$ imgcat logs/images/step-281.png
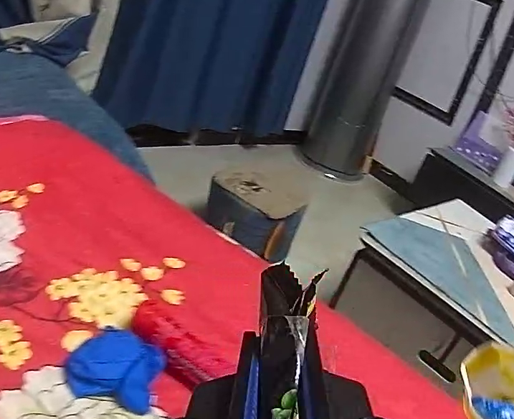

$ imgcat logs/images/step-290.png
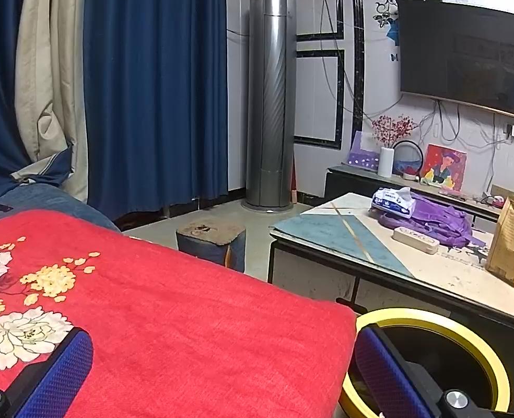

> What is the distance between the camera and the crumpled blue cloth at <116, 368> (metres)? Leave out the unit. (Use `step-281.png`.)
0.27
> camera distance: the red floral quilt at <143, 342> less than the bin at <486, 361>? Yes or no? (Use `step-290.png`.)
yes
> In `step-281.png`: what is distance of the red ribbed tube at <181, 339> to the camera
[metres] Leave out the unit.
0.30
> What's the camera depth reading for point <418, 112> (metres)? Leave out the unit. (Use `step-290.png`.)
2.01
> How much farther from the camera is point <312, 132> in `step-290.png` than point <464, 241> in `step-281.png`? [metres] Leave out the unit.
1.46
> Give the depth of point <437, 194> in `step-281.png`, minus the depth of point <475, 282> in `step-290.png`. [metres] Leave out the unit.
1.27
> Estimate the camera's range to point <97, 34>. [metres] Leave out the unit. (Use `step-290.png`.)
1.53
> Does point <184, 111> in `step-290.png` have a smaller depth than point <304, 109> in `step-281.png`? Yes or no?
yes
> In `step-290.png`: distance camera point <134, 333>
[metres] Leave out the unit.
0.29
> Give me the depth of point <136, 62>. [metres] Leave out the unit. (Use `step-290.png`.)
1.78
